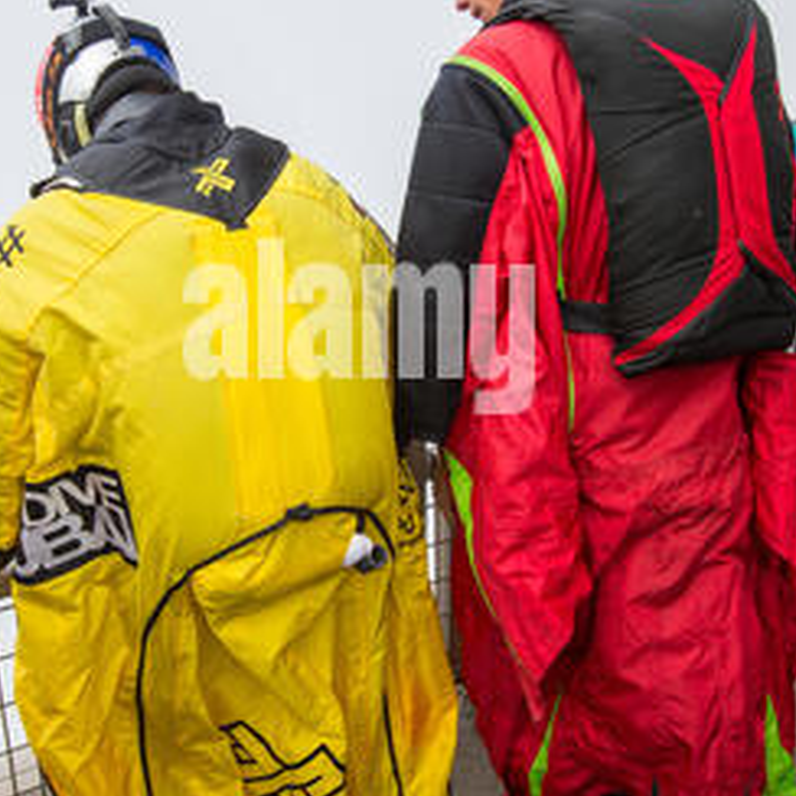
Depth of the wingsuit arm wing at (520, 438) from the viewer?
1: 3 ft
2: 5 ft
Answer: 2
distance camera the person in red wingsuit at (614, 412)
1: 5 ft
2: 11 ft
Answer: 1
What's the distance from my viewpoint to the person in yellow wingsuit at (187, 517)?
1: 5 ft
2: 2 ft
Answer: 1
